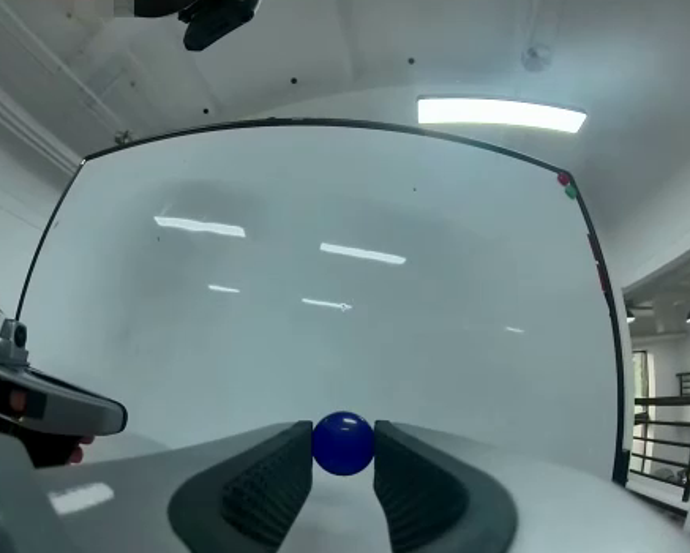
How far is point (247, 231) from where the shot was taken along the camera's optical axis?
0.31 meters

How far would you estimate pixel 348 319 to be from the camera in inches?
10.56

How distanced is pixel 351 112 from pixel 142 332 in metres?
2.36

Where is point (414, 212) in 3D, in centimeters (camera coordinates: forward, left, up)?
(32.8, -9.7, 9.1)

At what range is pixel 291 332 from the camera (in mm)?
260

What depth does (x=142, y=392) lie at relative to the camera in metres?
0.23

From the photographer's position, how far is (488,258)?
1.007ft

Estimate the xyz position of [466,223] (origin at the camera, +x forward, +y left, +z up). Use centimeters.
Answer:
(32.6, -17.6, 8.0)

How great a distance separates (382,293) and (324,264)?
0.08 meters

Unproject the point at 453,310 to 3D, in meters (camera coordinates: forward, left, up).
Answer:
(0.277, -0.134, -0.040)

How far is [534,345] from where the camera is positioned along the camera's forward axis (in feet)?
0.86

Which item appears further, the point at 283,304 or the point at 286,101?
the point at 286,101

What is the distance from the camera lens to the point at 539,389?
9.49 inches

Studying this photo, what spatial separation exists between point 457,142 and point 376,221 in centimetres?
25.0

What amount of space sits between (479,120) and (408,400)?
5.677ft

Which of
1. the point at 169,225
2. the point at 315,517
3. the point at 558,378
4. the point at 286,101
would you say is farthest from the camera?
the point at 286,101

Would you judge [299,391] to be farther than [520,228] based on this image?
No

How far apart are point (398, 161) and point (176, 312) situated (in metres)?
0.39

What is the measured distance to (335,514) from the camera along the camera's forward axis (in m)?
0.19

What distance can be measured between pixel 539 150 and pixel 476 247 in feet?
8.23

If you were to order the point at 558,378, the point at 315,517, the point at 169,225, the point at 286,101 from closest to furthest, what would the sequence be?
1. the point at 315,517
2. the point at 558,378
3. the point at 169,225
4. the point at 286,101

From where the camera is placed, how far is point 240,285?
28.0cm

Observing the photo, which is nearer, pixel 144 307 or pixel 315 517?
pixel 315 517
